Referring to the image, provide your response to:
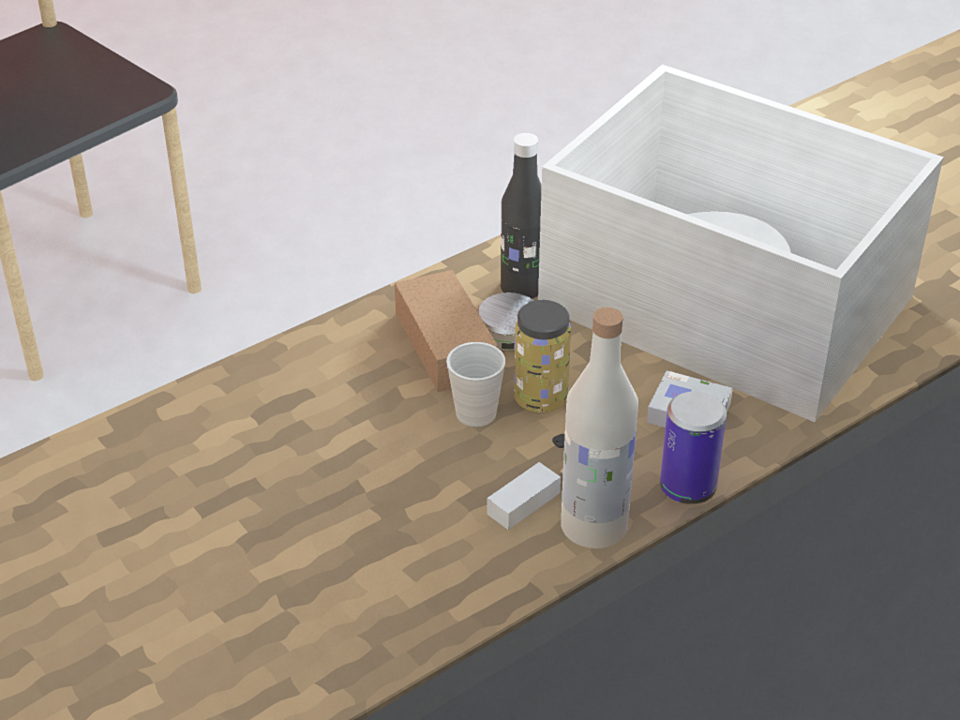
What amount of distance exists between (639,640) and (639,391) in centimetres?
91.6

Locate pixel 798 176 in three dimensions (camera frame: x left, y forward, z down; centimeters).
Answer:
(-42.1, 212.6, -24.3)

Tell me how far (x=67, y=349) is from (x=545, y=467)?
5.136ft

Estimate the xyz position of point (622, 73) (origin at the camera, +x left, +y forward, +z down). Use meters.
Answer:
(-0.349, 3.942, -0.703)

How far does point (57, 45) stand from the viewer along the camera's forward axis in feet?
10.243

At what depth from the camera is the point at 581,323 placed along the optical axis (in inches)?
82.37

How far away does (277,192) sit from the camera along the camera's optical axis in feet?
11.642

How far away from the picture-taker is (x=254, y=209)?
349.9 centimetres

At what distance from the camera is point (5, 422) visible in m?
2.976

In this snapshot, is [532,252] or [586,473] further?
[532,252]

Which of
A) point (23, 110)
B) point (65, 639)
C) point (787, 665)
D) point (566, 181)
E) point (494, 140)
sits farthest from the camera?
point (494, 140)

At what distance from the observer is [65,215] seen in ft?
11.426

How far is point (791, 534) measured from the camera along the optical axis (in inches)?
45.36

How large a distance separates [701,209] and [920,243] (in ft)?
1.061

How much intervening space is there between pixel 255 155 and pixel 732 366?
1935 mm

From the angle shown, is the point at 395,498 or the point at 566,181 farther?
the point at 566,181

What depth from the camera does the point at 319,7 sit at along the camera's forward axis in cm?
420.2
